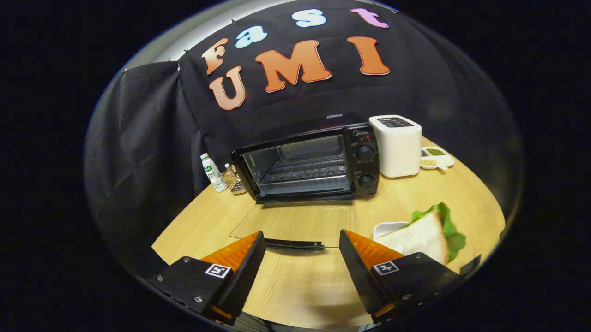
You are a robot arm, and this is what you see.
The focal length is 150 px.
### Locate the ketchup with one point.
No ketchup in view.

### Tell me the distance from the viewpoint to the toaster oven. In mm, please. Roughly is fine.
About 491 mm.

### Can you see a white toaster? (yes/no)
Yes.

### Let me know the depth of point (406,150). In mm, please. Roughly is fine.
About 302 mm.

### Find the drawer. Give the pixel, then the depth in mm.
Not visible.

